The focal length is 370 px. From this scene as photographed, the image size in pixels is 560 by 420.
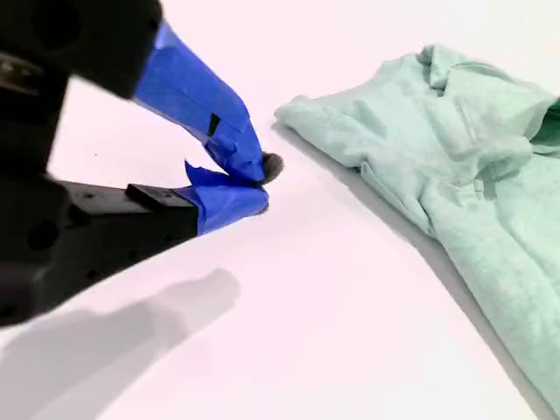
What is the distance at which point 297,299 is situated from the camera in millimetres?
164

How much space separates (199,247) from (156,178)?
0.195 feet

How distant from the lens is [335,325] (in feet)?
0.512

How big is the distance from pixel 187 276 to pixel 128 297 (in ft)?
0.083

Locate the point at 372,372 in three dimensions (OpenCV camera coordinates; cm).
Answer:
(2.7, 7.1, 14.4)

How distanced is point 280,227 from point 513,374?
4.64 inches

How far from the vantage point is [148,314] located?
6.17 inches

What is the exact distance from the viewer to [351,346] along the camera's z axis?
151mm

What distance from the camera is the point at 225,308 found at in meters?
0.159

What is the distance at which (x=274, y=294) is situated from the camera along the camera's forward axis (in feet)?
0.542

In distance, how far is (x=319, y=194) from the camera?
0.213 meters

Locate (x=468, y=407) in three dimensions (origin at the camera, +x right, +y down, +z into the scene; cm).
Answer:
(6.1, 8.1, 13.9)

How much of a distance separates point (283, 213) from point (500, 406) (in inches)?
4.95

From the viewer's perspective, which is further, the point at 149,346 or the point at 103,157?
the point at 103,157

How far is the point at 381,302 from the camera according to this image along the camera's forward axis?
16.5 cm

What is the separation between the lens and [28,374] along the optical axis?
139 millimetres

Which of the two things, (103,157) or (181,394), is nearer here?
(181,394)

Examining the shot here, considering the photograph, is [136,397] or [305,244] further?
[305,244]

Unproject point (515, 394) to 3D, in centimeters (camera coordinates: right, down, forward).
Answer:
(8.0, 7.8, 14.3)

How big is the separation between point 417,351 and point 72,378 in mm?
129

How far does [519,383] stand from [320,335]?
0.076m
